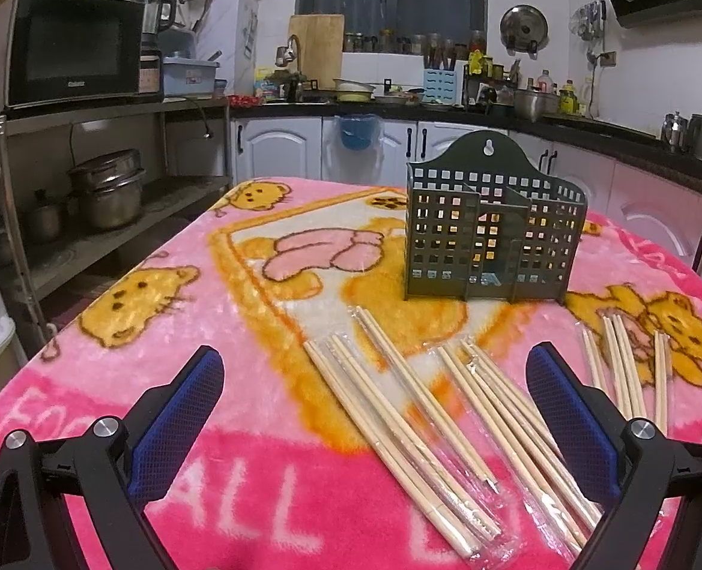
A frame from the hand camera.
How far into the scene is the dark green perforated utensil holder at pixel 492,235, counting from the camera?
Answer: 34.0 cm
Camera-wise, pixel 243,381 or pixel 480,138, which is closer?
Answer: pixel 243,381
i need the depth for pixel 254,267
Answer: 40.9 cm
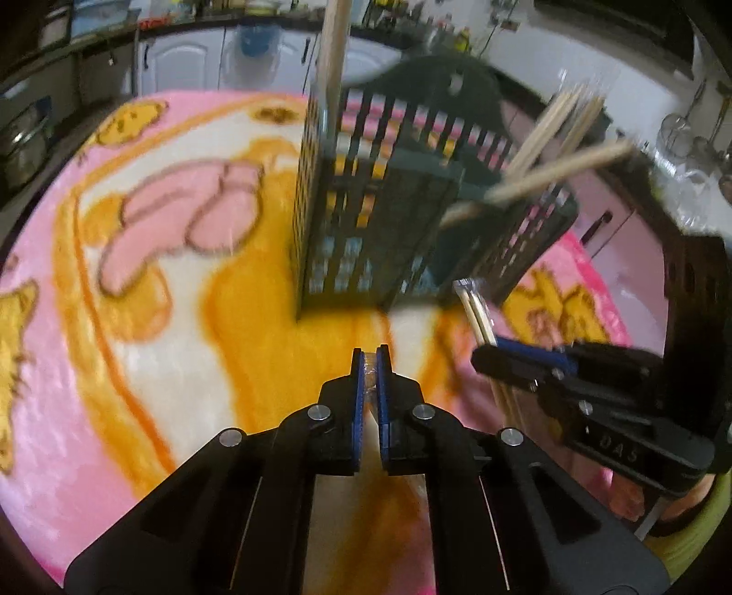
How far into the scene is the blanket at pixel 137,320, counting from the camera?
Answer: 13.1 cm
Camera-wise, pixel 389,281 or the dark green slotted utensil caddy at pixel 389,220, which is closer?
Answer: the dark green slotted utensil caddy at pixel 389,220
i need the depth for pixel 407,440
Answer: 6.7 cm
